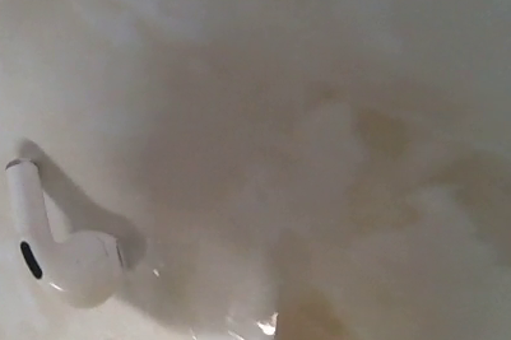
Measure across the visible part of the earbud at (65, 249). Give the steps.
Physical size ≈ 2.7 cm
Endpoints: (12, 199), (112, 293)
Apparent size = √((112 - 12)² + (293 - 199)²) = 137 px
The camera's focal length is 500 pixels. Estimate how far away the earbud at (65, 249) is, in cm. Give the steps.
Depth = focal length · physical size / apparent size = 500 · 2.7 / 137 = 9.9 cm
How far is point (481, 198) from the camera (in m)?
0.08
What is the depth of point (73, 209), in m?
0.10
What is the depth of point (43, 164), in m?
0.10
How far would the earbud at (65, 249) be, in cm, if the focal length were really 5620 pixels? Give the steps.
Depth = focal length · physical size / apparent size = 5620 · 2.7 / 137 = 110.8 cm
